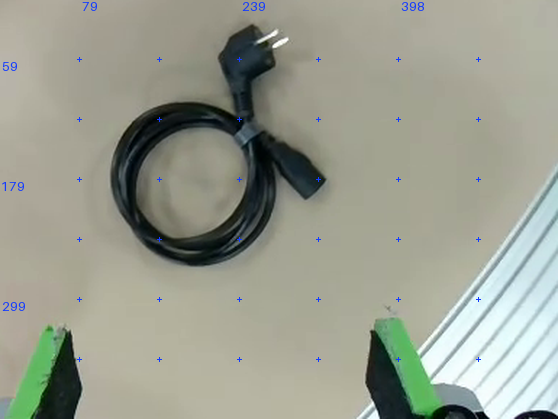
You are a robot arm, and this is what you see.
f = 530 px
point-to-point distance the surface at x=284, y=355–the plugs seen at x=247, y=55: 24.2 centimeters.
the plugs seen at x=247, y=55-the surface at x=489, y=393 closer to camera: The plugs seen at x=247, y=55.
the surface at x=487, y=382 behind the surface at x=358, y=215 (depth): 17.1 centimeters.
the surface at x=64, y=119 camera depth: 40.3 centimeters.
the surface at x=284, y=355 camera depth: 42.7 centimeters.
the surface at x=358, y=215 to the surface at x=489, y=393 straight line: 34.4 centimeters.
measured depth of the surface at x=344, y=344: 42.7 centimeters.
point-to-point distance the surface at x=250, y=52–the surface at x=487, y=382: 47.8 centimeters.
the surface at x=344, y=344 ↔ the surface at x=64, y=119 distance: 29.8 centimeters.
